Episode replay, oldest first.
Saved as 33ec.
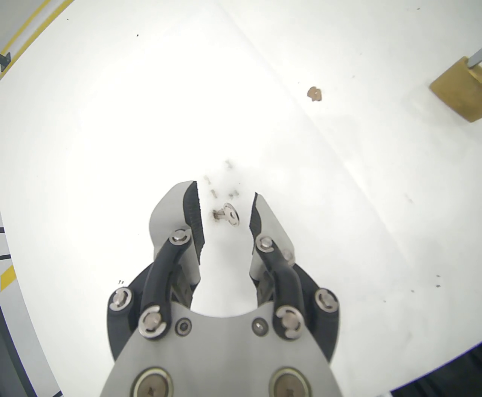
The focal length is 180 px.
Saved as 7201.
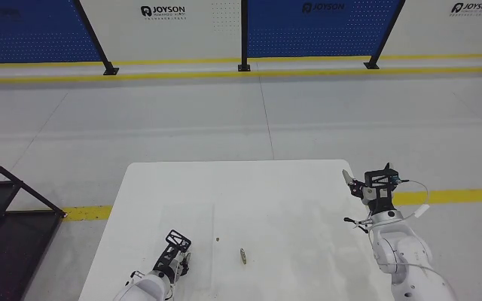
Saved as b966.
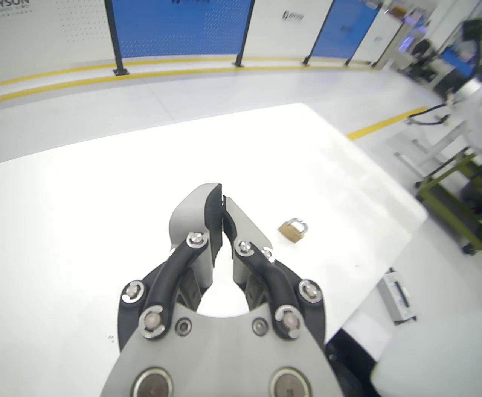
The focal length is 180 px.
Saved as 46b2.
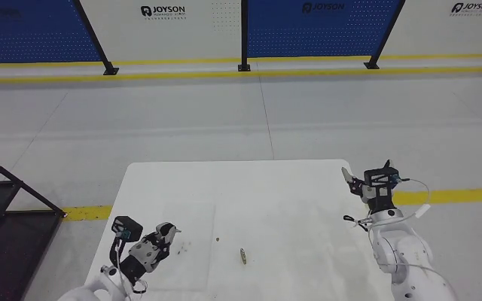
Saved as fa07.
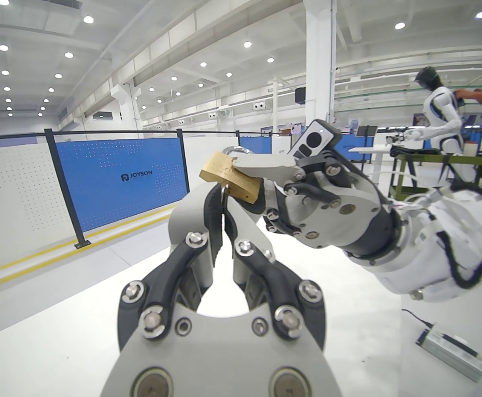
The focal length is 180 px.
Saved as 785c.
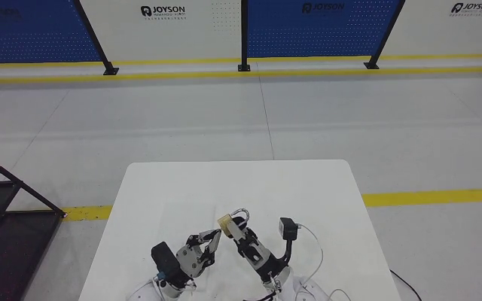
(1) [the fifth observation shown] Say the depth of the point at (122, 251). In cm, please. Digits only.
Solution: 166.3
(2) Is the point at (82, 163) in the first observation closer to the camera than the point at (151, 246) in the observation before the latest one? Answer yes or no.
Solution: Yes.
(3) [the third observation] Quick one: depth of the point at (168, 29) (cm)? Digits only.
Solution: 163.3
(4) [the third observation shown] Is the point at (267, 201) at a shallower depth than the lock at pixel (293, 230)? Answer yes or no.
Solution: No.
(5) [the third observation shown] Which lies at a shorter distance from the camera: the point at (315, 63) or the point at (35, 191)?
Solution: point at (35, 191)
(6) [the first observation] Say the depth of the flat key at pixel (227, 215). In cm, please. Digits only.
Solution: 15.4
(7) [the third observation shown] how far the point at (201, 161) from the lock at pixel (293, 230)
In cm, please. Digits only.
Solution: 26.6
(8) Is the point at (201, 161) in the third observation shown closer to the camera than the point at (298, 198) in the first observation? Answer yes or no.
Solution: No.
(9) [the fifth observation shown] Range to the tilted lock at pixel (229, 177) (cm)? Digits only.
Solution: 13.5
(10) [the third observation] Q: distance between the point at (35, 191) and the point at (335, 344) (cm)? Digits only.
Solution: 89.9
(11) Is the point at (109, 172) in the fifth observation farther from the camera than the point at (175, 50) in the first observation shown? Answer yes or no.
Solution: Yes.
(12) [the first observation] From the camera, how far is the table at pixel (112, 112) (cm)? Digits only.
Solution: 19.1
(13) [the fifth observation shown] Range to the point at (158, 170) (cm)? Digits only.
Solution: 238.6
